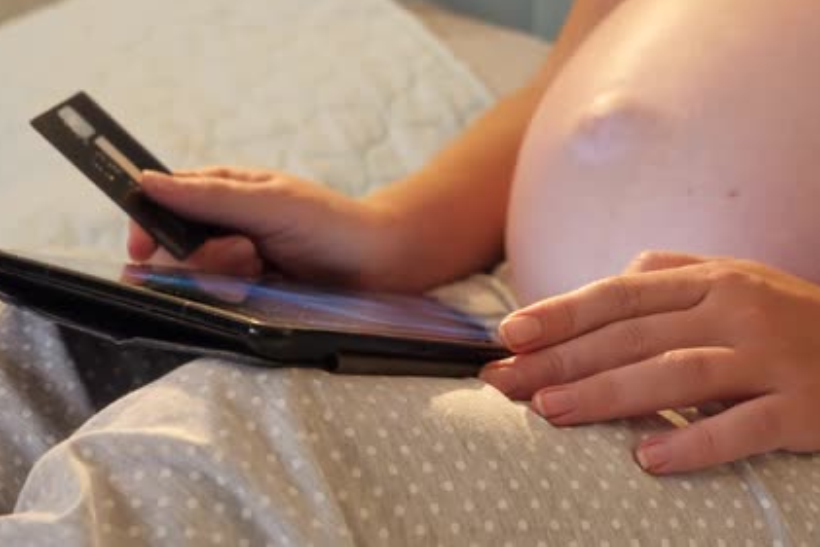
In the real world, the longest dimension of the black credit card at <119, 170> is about 9 centimeters.
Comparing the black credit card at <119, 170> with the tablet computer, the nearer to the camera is the tablet computer.
